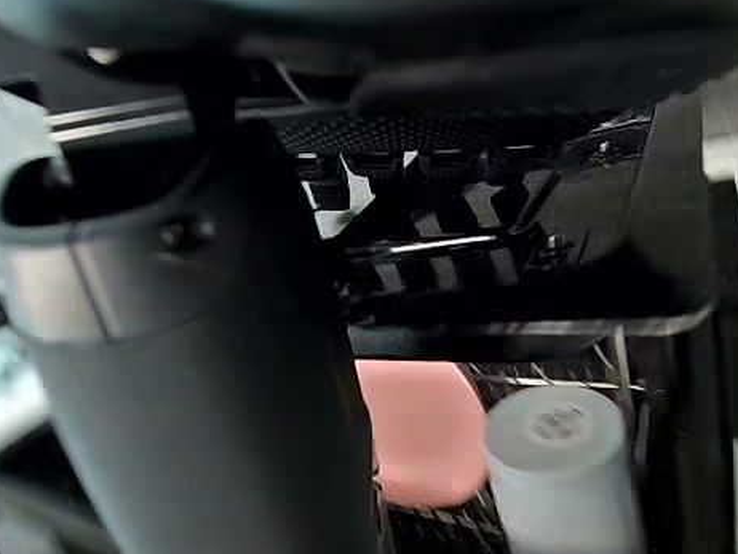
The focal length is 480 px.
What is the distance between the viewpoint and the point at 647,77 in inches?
1.90

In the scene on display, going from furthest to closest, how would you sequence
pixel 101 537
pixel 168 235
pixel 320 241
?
pixel 101 537, pixel 320 241, pixel 168 235

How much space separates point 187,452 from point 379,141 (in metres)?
0.05

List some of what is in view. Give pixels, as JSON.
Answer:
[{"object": "white cup", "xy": [561, 516]}]

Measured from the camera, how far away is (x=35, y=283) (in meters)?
0.05

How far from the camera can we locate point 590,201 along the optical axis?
0.10 metres

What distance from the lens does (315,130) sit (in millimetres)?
74

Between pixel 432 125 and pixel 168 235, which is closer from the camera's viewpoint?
pixel 168 235

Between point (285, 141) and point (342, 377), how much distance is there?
0.04 metres

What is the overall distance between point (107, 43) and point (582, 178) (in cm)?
8.6

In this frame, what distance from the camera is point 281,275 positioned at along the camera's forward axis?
5.6 cm

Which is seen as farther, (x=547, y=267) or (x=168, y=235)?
(x=547, y=267)

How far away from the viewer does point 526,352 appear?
77 mm

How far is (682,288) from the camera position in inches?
2.77

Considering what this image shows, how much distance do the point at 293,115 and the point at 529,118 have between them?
0.115 feet

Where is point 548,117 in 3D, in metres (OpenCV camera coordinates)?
(0.027, -0.024, 0.071)

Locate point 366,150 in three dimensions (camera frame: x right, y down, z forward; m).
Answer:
(0.000, -0.021, 0.081)

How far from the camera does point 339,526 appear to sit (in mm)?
65
